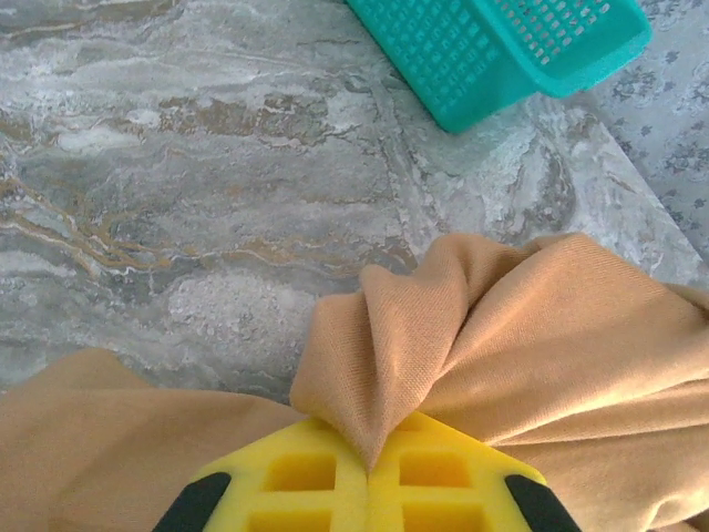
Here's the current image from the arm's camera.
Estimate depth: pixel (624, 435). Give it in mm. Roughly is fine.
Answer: 103
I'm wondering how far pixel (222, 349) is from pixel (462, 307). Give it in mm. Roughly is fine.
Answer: 172
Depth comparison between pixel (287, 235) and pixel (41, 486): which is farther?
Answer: pixel (287, 235)
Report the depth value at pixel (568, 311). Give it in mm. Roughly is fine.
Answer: 92
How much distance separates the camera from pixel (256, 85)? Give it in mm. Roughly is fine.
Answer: 301
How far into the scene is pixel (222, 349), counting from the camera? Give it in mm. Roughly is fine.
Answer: 228
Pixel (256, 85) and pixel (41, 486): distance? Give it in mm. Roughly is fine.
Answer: 255
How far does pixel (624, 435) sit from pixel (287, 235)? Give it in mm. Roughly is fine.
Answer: 209
